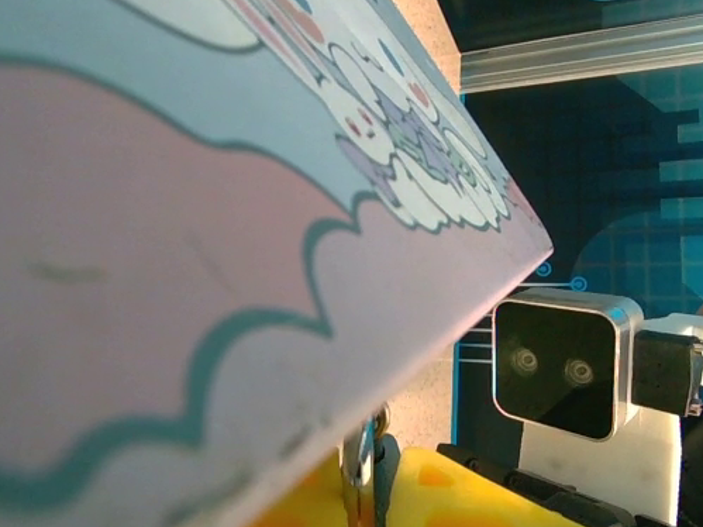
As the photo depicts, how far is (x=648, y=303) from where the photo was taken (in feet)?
1.933

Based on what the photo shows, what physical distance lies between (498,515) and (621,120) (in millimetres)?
665

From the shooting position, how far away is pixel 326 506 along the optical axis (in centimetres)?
7.0

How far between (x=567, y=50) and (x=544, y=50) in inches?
1.00

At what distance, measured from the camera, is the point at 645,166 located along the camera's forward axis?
613mm

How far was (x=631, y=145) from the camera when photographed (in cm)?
62.2

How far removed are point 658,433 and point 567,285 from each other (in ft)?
1.583

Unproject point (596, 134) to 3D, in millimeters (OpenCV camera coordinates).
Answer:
(288, -151, 640)

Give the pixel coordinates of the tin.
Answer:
(121, 224)

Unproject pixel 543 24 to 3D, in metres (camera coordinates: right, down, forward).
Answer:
(0.218, -0.272, 0.625)

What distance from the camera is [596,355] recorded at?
0.539 feet

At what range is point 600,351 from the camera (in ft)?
0.536

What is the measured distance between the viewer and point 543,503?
164mm

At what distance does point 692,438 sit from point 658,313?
417 mm

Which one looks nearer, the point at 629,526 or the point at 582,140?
the point at 629,526

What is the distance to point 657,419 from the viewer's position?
0.168 m

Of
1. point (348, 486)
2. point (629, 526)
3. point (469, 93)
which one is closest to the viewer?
point (348, 486)

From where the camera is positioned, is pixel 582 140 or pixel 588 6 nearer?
pixel 588 6
